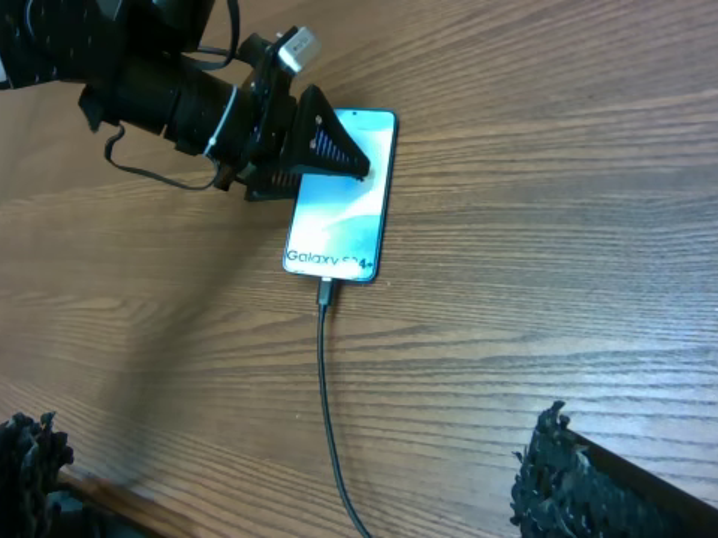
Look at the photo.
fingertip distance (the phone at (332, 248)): 12.2 inches
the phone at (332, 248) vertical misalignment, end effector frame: down: 3.2 inches
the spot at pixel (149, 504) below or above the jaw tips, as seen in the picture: below
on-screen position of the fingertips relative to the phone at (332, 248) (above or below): below
